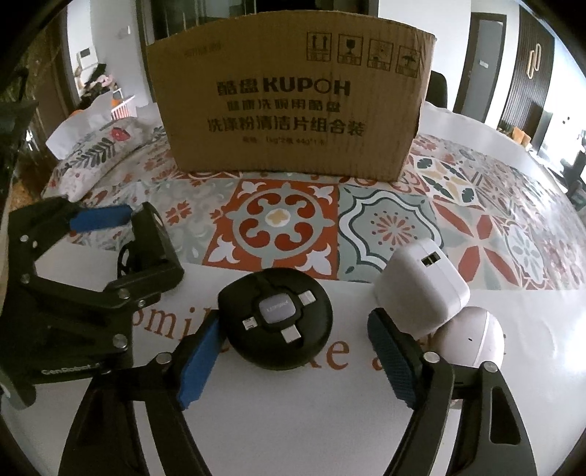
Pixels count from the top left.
direct distance the patterned worktop at [385, 227]–the black disc at [275, 321]: 116 mm
the black disc at [275, 321] - width: 53 mm
more distant of the patterned worktop at [385, 227] / the black disc at [275, 321]: The patterned worktop
